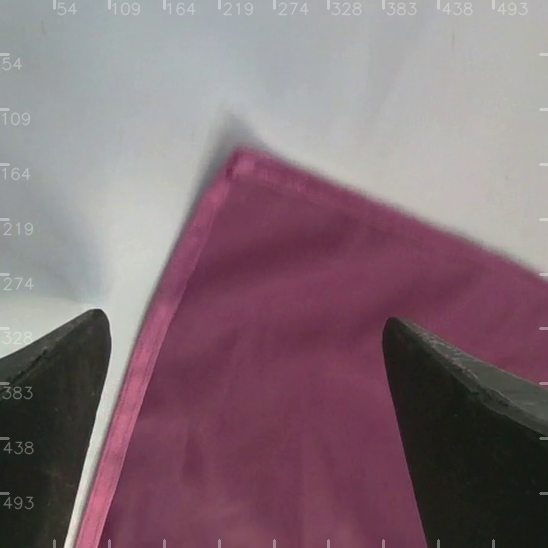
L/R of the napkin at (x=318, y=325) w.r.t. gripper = right
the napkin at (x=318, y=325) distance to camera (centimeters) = 19
